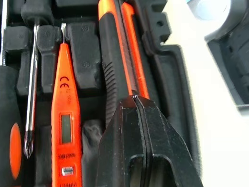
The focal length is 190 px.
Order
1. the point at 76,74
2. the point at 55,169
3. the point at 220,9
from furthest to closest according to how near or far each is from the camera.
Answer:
the point at 220,9 → the point at 76,74 → the point at 55,169

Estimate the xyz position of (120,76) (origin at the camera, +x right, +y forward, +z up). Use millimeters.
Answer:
(-2, 115, 10)

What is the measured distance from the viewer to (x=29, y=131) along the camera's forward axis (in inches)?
4.28

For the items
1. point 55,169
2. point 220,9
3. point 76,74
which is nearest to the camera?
point 55,169

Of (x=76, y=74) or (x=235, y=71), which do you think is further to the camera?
(x=235, y=71)

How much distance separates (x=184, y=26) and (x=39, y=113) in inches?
5.60

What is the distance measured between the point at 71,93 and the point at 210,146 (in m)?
0.10

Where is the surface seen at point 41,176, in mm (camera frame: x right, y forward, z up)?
(-48, 107, -48)

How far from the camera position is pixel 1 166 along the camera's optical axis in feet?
0.33

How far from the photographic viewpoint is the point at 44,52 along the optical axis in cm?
12.7

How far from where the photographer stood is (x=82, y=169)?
104 mm

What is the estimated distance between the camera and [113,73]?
0.384 feet

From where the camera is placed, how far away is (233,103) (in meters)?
0.15

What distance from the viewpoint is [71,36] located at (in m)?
0.13

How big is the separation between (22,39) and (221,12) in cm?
29.5

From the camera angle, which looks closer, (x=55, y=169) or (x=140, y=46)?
(x=55, y=169)

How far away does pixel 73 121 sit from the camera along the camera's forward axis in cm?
11.2

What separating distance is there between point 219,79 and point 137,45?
7.6 centimetres

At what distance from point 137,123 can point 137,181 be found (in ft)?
0.07

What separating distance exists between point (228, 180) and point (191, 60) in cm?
9.4

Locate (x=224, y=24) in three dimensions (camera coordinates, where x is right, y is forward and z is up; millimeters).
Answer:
(159, 301, 110)

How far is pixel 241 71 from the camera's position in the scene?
305 mm

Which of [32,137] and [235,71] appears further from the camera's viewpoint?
[235,71]
